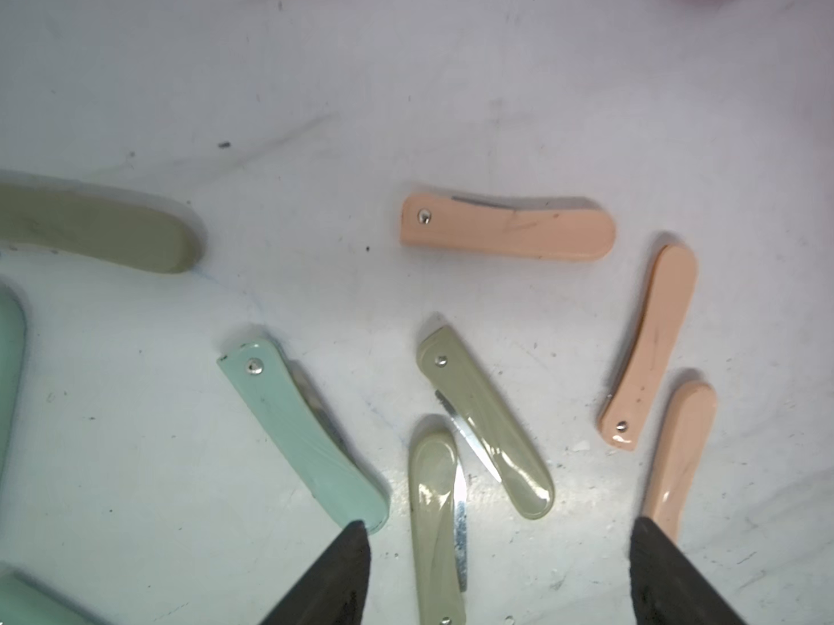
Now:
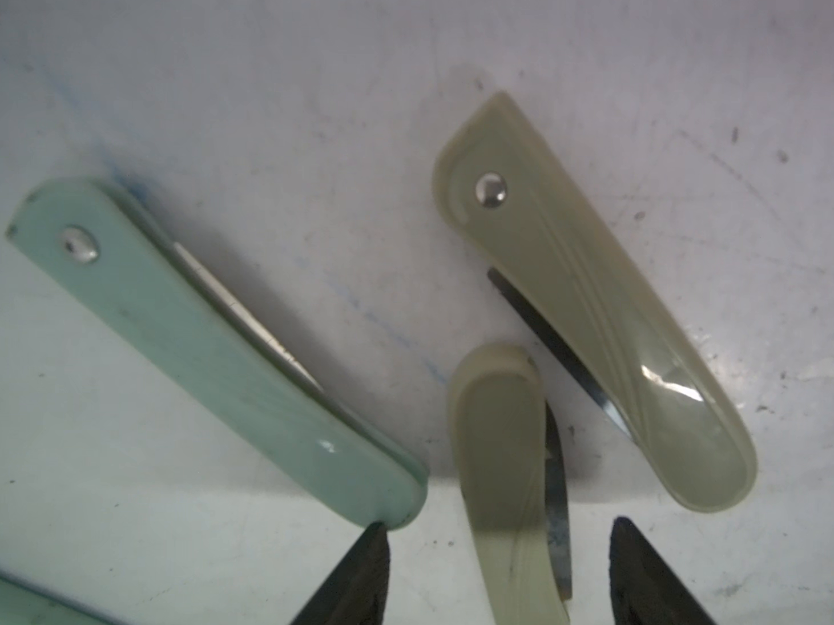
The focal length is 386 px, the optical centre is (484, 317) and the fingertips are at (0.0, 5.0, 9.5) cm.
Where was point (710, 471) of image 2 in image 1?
[534, 496]
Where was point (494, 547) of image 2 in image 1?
[424, 543]
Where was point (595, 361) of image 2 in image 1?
[482, 437]
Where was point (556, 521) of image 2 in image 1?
[459, 532]
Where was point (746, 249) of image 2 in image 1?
[544, 389]
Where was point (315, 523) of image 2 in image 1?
[312, 541]
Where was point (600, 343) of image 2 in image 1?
[483, 428]
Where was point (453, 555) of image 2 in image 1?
[397, 564]
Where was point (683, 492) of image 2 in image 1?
[522, 507]
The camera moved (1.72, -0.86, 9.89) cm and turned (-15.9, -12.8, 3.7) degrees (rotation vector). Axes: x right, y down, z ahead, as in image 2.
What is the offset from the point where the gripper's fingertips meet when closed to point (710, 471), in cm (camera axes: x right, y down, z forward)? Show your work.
In image 1: (534, 496)
Lens distortion: small, but non-square pixels can throw off triangulation
Depth ≈ 9.0 cm
Right of the camera ≈ 5.3 cm
Down from the camera ≈ 3.4 cm
Offset = (right, down, depth) - fingertips = (5.3, 3.4, 9.0) - (0.0, 5.0, 9.5) = (5.3, -1.6, -0.5) cm
Between the fingers? no
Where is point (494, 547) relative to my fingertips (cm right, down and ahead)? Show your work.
In image 1: (424, 543)
Lens distortion: small
Without the rotation = (424, 543) rotated by (15.9, 12.8, -3.7) degrees = (523, 416)
Parallax in y = 416 - 547 = -131 px
Pixels from centre = 416 - 317 = 99 px
Depth = (focal length × move down - pixels from centre × move ahead) / parallax = (386 × (-0.86) - 99 × 9.89) / (-131) = (-331.96 - 979.11) / (-131) = -1311.07 / (-131) = 10.0 cm
Right of the camera ≈ 0.2 cm
Down from the camera ≈ 5.6 cm
Offset = (right, down, depth) - fingertips = (0.2, 5.6, 10.0) - (0.0, 5.0, 9.5) = (0.2, 0.6, 0.5) cm
Between the fingers? yes
